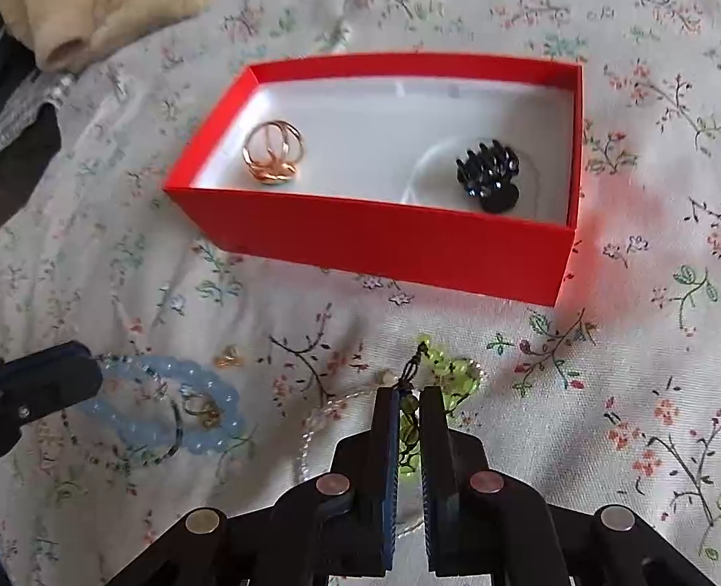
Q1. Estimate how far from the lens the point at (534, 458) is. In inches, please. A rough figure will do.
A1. 5 inches

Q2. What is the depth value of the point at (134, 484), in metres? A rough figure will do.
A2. 0.18 metres

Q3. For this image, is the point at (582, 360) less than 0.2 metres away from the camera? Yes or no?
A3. Yes

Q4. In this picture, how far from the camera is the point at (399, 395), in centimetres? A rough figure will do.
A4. 12 centimetres

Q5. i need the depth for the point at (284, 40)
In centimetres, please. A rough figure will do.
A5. 32 centimetres

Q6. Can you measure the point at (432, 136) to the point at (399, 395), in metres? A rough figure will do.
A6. 0.12 metres

